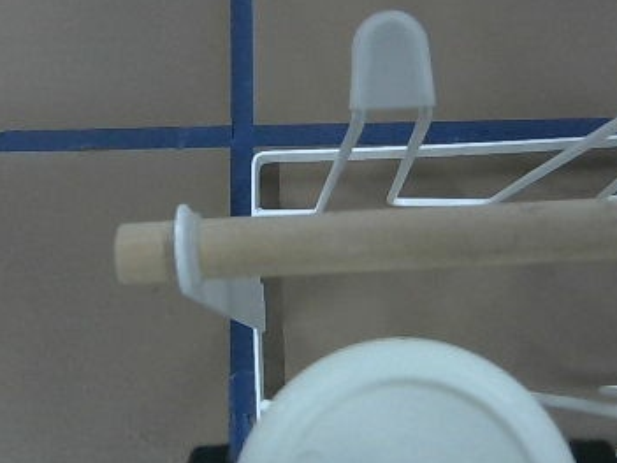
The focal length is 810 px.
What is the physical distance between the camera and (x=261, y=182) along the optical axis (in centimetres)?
35.6

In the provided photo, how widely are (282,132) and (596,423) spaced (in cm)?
17.9

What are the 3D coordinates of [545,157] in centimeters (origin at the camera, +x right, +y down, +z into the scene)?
(10.4, -3.2, 35.0)

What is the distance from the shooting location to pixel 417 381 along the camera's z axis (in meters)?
0.15

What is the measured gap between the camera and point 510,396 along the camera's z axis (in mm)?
145

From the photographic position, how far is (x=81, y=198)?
0.36 metres

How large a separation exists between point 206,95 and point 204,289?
0.586 feet

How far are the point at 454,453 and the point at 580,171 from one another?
0.774 ft

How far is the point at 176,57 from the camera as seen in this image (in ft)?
1.21

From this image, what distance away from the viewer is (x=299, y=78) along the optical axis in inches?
14.32

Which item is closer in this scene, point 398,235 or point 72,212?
point 398,235

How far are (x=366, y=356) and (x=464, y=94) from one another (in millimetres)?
232

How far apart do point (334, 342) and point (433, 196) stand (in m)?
0.08

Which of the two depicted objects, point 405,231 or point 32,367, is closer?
point 405,231

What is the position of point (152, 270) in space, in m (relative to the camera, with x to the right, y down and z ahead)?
(-0.033, 0.008, 0.177)

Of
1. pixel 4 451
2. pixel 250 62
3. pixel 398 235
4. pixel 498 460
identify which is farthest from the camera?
pixel 250 62

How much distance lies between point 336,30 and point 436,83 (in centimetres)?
5.2

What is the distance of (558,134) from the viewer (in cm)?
35.1

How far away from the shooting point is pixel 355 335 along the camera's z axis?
342 mm

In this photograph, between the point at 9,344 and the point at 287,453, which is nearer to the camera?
the point at 287,453

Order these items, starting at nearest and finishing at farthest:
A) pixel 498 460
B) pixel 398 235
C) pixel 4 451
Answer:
1. pixel 498 460
2. pixel 398 235
3. pixel 4 451

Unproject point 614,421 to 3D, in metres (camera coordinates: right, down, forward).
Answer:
(0.124, 0.077, 0.329)

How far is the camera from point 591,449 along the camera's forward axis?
5.91 inches
